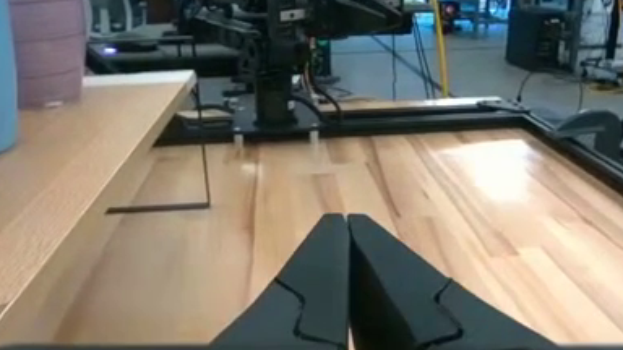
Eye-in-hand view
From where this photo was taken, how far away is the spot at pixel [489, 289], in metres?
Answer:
The spot at pixel [489, 289] sits about 0.415 m away.
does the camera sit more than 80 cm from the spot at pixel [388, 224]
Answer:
no
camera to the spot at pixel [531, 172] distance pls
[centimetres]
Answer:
Somewhere near 63.0 cm.
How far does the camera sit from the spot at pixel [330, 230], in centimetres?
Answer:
Close to 9.7 cm.
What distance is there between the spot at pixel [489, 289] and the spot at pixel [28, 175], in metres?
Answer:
I get 0.332 m.
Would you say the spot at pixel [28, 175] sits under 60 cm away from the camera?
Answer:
yes
